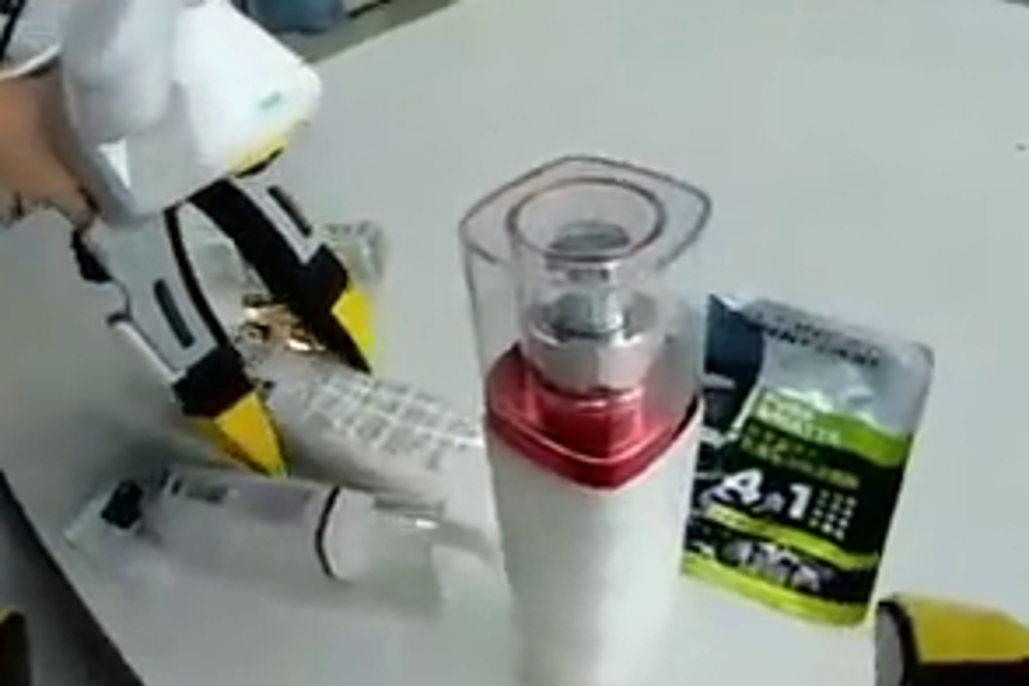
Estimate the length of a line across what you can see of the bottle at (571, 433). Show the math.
Physical size: about 4.4 cm
Edge pixels: (489, 430), (699, 439)
Size in the image = sqrt((699 - 489)^2 + (439 - 430)^2) = 210 px
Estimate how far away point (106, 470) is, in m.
0.32
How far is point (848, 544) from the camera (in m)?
0.23
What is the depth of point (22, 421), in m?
0.35
